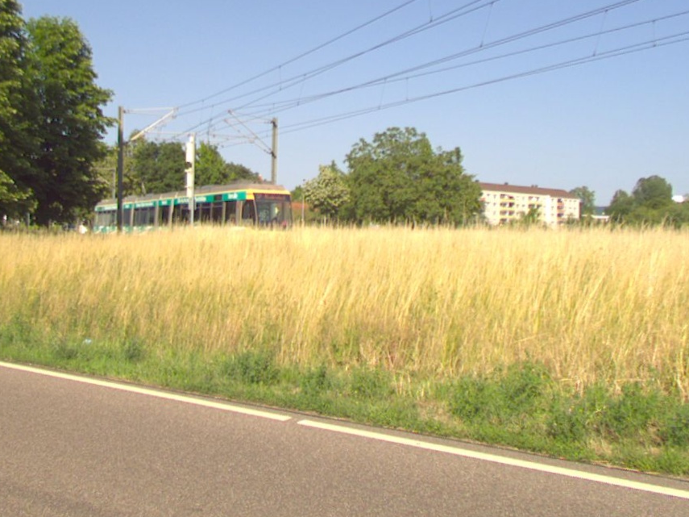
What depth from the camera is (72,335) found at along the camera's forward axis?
10502 mm

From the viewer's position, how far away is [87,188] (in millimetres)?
31792

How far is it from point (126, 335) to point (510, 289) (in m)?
4.84

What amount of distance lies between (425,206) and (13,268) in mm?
64311

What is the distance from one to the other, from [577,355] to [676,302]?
0.98 metres

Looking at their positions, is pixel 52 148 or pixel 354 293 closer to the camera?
pixel 354 293

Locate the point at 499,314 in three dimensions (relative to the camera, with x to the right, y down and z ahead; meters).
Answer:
(1.54, 0.55, 8.56)

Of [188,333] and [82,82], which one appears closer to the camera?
[188,333]

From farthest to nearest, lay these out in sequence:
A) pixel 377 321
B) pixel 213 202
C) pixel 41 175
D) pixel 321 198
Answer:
pixel 321 198 > pixel 213 202 > pixel 41 175 > pixel 377 321

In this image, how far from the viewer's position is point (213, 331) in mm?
9787

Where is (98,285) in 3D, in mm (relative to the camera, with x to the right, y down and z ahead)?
(-3780, 404, 12002)

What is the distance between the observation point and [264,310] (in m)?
9.70

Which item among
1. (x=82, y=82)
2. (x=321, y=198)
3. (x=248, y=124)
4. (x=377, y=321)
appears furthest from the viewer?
(x=321, y=198)

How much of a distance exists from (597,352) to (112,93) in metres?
29.6

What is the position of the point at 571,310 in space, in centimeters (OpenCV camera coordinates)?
(215, 47, 822)

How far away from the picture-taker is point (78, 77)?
3366 cm

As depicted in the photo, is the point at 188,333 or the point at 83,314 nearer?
the point at 188,333

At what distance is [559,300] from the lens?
28.6ft

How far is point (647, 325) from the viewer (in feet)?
23.8

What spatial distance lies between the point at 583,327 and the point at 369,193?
70.6 metres

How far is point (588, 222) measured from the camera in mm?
12745

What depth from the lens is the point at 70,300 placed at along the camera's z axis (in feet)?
36.7

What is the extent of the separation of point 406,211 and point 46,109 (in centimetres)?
4933
